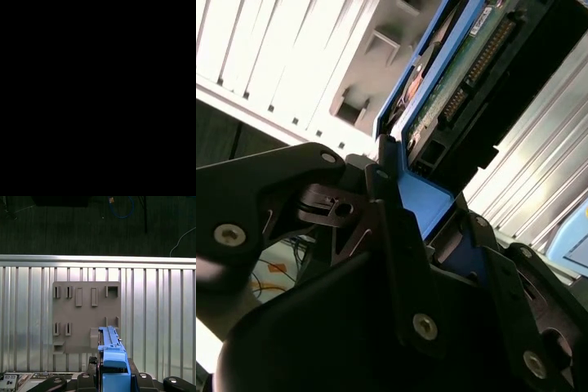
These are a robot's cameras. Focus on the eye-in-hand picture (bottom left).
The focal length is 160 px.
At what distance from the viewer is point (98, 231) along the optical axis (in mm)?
1346

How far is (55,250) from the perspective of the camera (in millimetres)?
1336

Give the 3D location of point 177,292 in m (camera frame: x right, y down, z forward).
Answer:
(0.253, -0.005, 0.507)

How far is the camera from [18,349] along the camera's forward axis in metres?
0.494

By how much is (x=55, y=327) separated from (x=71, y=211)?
1175 mm

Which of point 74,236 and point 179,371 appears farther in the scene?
point 74,236

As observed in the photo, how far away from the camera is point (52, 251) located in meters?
1.335

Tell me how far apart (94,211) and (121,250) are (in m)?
0.400

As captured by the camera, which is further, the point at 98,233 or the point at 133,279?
the point at 98,233

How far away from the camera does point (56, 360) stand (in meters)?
0.493

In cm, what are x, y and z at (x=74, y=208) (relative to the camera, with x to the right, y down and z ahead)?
(-19.5, -71.6, 134.9)

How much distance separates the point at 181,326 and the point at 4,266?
0.583 m

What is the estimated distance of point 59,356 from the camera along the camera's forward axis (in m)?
0.493

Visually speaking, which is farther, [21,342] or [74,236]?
[74,236]

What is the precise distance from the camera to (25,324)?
1.628 ft

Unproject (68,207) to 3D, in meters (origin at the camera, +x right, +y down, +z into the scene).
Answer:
(-0.246, -0.722, 1.349)

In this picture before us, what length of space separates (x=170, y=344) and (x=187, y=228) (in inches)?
49.16

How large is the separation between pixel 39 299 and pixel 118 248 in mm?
995

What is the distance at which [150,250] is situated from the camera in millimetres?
1349

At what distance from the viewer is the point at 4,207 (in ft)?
3.922

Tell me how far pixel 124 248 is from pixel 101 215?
33.8 cm
